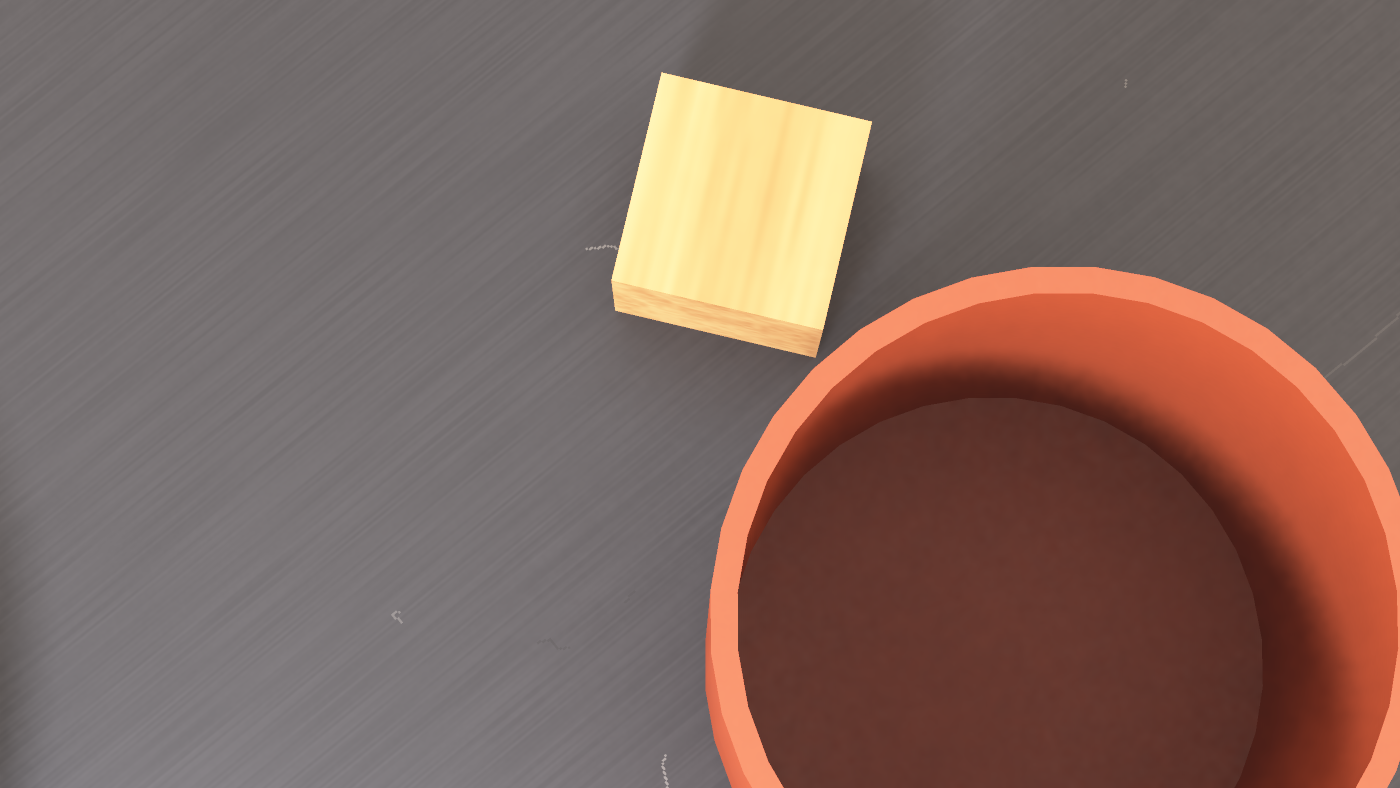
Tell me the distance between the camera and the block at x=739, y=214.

approximately 50.7 cm

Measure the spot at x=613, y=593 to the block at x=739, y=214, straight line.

approximately 5.8 cm

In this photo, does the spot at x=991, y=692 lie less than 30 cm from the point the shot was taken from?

no

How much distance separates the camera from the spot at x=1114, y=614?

approximately 52.5 cm

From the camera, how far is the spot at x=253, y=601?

approximately 52.9 cm

